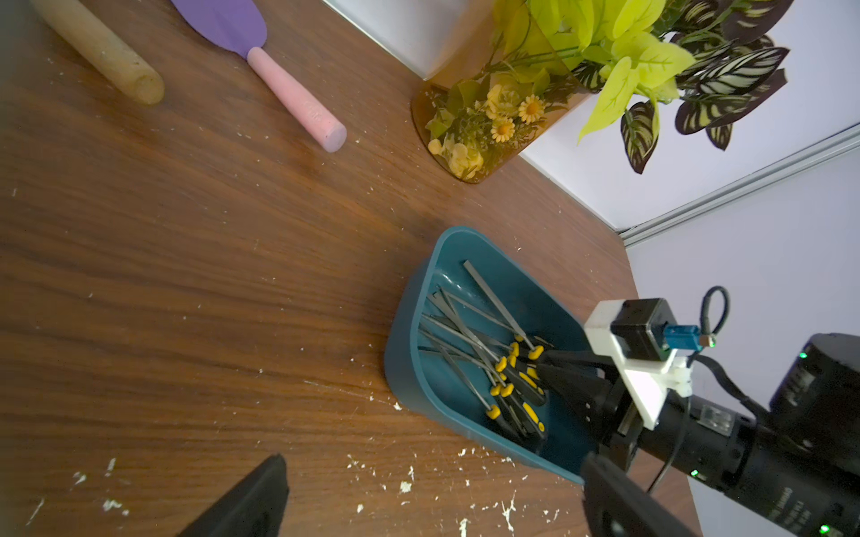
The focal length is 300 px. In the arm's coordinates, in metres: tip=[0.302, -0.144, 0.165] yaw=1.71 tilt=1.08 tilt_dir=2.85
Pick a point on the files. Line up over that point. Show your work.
Files: pixel (470, 334)
Where the gripper would land: (293, 459)
Error right in the picture ≈ 0.150 m
Error up in the picture ≈ 0.105 m
Picture right, in the arm's axes = (cos(yaw), sin(yaw)) = (cos(1.71), sin(1.71)) = (-0.139, 0.990)
Picture up, in the arm's axes = (-sin(yaw), cos(yaw)) = (-0.990, -0.139)
Move = error right * picture right + error up * picture up = 0.150 * (-0.139, 0.990) + 0.105 * (-0.990, -0.139) = (-0.125, 0.134) m
Goal = tip + move = (0.302, -0.144) + (-0.125, 0.134) = (0.177, -0.010) m
Length of the move = sqrt((-0.125)^2 + 0.134^2) = 0.183 m
Lined up before the move (within 0.02 m)? 0.183 >= 0.02, so no
